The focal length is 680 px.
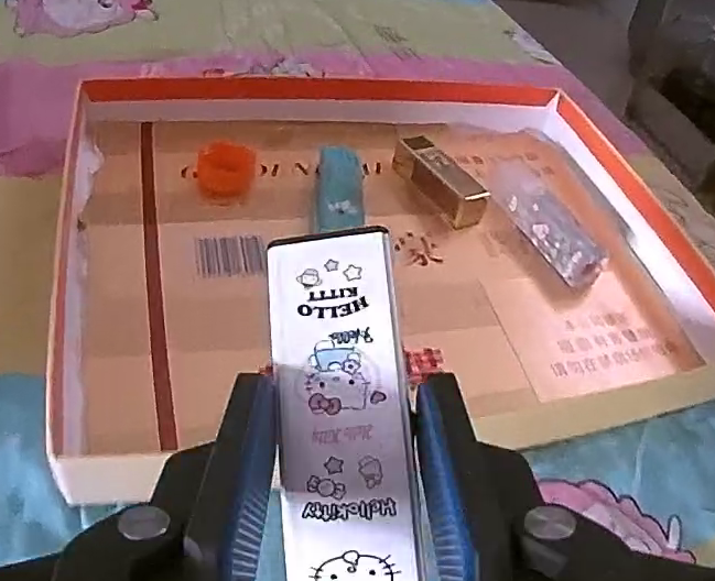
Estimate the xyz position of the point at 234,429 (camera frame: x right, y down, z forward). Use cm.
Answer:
(-1.9, 2.2, 10.4)

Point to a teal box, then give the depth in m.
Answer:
(342, 190), 0.324 m

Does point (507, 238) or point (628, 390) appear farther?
point (507, 238)

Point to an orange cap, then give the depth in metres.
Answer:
(223, 168), 0.340 metres

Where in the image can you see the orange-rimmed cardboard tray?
(640, 275)

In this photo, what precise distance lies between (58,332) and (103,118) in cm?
16.8

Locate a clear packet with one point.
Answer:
(551, 227)

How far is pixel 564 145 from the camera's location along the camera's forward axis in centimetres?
41.3

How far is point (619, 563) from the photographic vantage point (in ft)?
0.243

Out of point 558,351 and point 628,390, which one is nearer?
point 628,390

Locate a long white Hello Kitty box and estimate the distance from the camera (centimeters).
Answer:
(342, 331), 12.6 centimeters

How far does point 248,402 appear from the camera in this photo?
0.112 metres

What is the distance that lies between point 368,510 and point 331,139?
0.292 m

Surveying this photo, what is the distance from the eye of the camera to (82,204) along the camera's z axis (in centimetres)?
30.1

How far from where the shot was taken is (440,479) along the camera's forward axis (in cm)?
9.6

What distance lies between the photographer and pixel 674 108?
4.896ft

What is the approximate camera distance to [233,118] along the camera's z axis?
36.7 cm

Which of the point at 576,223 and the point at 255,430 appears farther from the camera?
the point at 576,223

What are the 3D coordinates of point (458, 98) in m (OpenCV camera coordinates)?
(0.062, -0.117, 0.400)

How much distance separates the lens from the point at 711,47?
141.6 centimetres

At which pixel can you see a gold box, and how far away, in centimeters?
(443, 179), 33.8 centimeters
